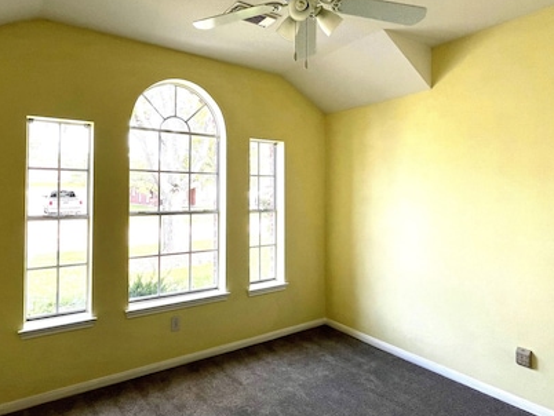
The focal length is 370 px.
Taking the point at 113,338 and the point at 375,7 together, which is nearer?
the point at 375,7

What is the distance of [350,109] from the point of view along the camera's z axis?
3.98 m

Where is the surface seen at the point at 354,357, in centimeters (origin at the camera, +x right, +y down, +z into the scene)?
(70, 136, 353)

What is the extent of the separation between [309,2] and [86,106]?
1.93m

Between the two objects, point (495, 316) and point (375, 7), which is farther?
point (495, 316)

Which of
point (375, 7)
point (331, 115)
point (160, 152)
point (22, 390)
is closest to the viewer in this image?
point (375, 7)

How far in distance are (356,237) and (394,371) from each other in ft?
4.29

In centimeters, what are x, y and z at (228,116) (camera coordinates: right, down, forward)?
(-48, -88, 351)

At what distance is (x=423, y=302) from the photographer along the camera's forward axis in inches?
134

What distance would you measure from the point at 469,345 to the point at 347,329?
50.8 inches

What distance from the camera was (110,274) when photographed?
290 cm

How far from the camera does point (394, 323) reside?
143 inches

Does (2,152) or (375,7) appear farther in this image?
(2,152)

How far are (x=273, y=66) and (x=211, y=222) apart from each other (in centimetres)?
165

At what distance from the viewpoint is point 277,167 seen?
4045 millimetres

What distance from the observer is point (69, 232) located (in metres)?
2.81

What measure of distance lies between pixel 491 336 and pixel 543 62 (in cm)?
200

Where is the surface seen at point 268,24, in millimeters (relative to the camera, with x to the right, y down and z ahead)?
(-71, -1327, 2621)

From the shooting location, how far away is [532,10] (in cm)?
258

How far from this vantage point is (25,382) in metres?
2.59

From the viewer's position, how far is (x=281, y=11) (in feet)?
6.51

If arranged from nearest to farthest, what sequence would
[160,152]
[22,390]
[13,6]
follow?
[13,6] → [22,390] → [160,152]

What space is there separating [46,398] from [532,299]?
350 centimetres
